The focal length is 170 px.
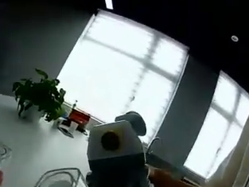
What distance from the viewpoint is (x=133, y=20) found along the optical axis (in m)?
2.677

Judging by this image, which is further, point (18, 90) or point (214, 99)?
point (214, 99)

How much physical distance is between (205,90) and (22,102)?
103.51 inches

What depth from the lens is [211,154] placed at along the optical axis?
2454 millimetres

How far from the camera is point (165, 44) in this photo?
108.41 inches

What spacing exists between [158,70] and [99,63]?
0.943 m

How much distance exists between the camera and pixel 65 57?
2552 mm

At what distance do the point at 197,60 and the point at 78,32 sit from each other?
204.6cm

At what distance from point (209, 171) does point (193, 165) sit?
0.379 m

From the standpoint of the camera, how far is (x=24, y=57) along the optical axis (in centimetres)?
248.6

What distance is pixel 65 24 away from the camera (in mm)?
2647

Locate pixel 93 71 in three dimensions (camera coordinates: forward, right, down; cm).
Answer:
(261.8, -47.6, -35.6)

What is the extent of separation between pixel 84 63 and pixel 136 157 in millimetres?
2565

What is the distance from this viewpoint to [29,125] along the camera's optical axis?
858mm

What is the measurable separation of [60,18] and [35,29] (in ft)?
1.660

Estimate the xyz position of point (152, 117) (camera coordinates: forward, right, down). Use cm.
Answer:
(256.3, 43.6, 34.9)

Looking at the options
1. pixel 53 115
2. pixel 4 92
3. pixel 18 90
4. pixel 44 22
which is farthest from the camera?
pixel 44 22

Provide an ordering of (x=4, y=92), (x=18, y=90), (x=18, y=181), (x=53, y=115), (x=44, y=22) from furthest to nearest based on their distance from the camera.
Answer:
1. (x=44, y=22)
2. (x=4, y=92)
3. (x=53, y=115)
4. (x=18, y=90)
5. (x=18, y=181)

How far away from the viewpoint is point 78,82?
101.18 inches

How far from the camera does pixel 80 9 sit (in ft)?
8.917

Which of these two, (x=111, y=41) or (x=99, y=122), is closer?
(x=99, y=122)

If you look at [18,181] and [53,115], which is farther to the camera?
[53,115]

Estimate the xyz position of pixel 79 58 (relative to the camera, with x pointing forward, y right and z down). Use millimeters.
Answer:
(2638, -707, -584)
